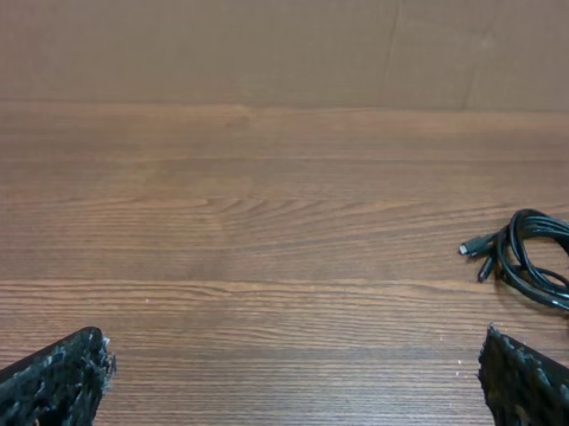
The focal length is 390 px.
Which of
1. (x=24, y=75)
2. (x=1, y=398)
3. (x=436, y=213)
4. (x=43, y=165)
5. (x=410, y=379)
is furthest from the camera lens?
(x=24, y=75)

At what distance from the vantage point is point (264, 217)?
43.6cm

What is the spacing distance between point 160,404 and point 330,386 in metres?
0.13

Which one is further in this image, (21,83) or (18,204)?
(21,83)

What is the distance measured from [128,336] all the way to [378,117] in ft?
1.59

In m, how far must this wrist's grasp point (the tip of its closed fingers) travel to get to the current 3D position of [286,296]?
0.26

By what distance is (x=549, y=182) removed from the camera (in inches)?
19.32

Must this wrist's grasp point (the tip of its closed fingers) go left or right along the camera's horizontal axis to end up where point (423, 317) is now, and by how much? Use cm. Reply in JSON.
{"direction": "right", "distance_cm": 12.1}

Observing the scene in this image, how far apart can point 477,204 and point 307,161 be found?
21.9 cm

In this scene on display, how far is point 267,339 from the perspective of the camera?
12.67 inches

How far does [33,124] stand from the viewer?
59.3 cm

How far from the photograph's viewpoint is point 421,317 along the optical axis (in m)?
0.34

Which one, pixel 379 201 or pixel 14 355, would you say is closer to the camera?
pixel 14 355

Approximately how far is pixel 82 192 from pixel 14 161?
5.19 inches

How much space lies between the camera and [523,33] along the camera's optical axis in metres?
0.57

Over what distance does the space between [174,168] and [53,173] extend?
0.15 m

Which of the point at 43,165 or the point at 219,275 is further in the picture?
the point at 43,165

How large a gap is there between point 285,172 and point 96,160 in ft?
0.82

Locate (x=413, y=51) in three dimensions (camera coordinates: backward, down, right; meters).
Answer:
(-0.593, -0.253, 0.202)

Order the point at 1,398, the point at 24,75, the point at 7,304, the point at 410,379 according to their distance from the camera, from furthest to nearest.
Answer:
the point at 24,75, the point at 7,304, the point at 410,379, the point at 1,398

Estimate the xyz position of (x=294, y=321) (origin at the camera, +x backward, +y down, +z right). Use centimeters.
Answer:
(-33.4, 9.4, 0.9)

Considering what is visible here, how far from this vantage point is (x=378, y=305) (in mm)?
346

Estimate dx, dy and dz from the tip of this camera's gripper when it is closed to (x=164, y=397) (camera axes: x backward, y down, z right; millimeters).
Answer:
(-192, 103, -91)

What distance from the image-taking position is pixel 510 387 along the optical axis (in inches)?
3.18

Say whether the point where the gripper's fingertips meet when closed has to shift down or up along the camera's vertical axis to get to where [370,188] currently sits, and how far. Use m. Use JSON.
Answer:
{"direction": "up", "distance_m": 0.064}

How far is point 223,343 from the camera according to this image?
1.045 ft

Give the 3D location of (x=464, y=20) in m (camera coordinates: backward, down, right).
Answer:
(-0.564, -0.289, 0.270)
